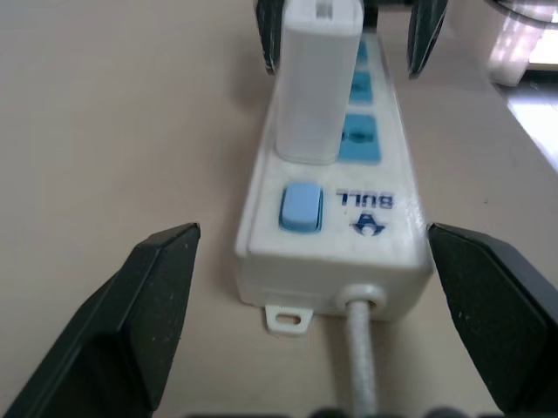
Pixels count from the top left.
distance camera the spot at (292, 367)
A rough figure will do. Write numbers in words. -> Four inches
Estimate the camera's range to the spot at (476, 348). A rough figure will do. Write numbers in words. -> Three inches
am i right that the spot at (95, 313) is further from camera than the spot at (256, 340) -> No
